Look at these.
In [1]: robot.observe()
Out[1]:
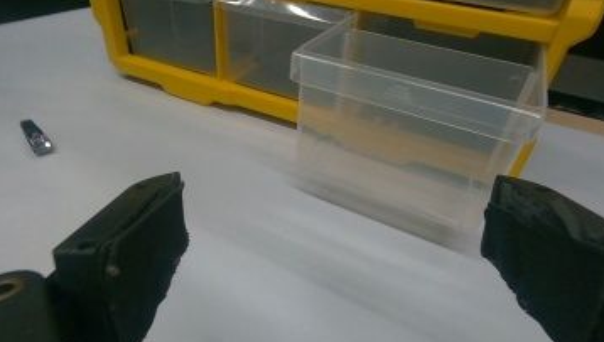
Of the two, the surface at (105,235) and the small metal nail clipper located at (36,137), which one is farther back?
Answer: the small metal nail clipper located at (36,137)
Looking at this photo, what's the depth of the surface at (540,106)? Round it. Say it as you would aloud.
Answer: fifteen centimetres
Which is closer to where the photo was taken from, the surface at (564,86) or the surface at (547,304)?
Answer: the surface at (547,304)
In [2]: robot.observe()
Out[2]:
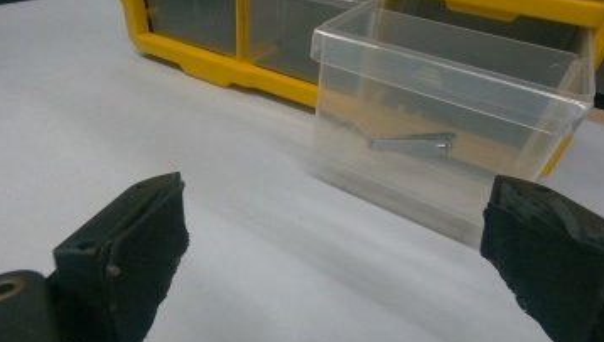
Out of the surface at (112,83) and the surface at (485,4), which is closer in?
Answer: the surface at (485,4)
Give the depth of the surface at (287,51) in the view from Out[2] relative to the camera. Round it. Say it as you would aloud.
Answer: thirty-one centimetres
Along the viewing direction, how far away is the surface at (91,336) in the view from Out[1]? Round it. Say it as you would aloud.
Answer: seven centimetres
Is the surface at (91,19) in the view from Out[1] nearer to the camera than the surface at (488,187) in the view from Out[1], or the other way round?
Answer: the surface at (488,187) in the view from Out[1]
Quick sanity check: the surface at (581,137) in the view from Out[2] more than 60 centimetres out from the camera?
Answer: no
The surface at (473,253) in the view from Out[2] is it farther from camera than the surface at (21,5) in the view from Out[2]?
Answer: no
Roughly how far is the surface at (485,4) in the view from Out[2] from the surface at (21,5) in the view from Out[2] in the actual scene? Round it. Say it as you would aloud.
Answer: fifty-seven centimetres
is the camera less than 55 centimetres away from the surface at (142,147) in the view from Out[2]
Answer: yes
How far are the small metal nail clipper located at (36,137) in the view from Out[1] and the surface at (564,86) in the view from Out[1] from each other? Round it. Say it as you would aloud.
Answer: one hundred fifty-seven centimetres
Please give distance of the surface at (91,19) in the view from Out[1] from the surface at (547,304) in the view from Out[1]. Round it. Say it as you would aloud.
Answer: sixty-six centimetres
